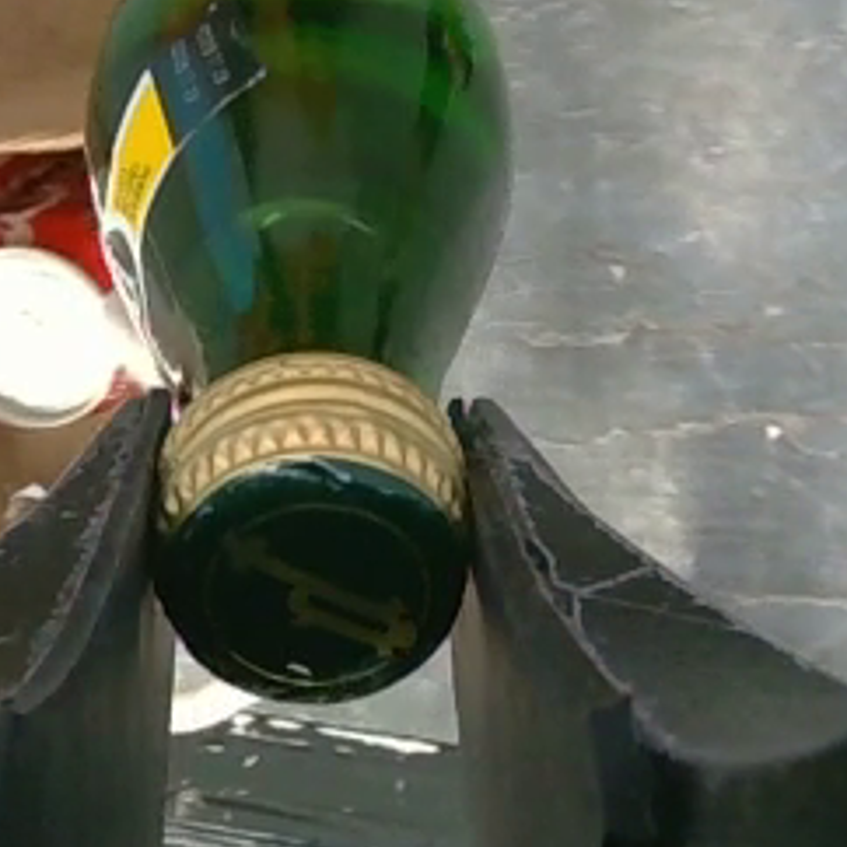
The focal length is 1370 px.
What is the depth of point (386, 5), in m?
0.17
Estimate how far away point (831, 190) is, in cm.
44.6
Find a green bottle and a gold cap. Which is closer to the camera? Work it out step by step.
Green bottle: pixel (302, 92), depth ≈ 16.6 cm
Gold cap: pixel (302, 407), depth ≈ 12.5 cm
Compare the depths: 12.5 < 16.6
Closer: gold cap
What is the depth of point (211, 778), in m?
0.04
